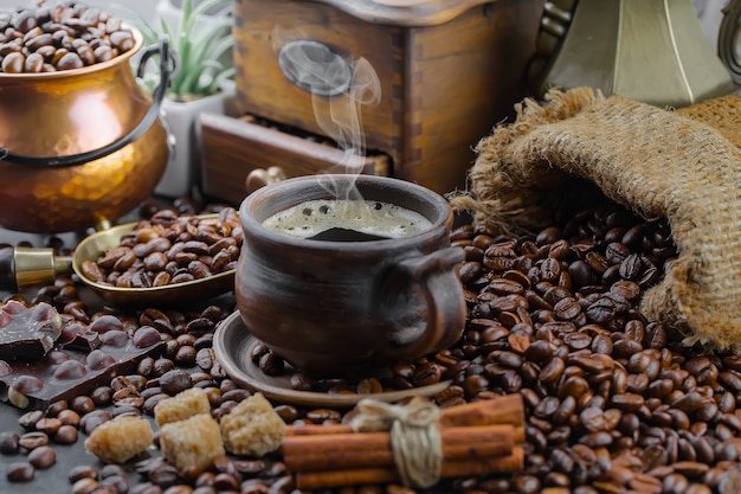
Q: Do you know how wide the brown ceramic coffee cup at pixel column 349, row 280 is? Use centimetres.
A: 8.4cm
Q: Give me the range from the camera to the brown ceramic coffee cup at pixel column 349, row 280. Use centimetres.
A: Estimated at 51.5cm.
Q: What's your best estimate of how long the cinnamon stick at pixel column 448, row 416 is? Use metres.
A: Probably 0.085m.
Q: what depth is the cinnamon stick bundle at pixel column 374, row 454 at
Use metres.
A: Depth: 0.494m.
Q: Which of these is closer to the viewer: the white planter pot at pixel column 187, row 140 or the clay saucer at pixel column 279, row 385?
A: It's the clay saucer.
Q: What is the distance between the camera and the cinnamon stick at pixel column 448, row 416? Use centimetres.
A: About 50.3cm from the camera.
